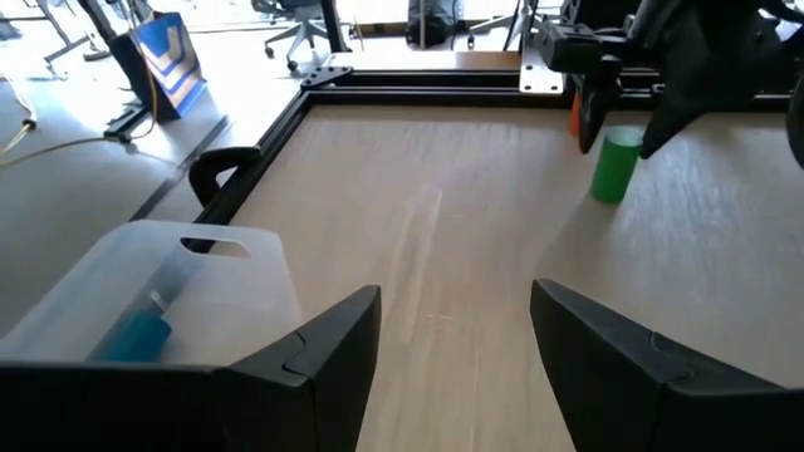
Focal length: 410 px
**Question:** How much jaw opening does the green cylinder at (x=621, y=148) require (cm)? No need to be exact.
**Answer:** Approximately 3 centimetres.

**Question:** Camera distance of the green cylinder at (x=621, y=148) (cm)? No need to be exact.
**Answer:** Close to 33 centimetres.

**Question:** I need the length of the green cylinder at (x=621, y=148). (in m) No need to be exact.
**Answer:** Roughly 0.07 metres at its longest.

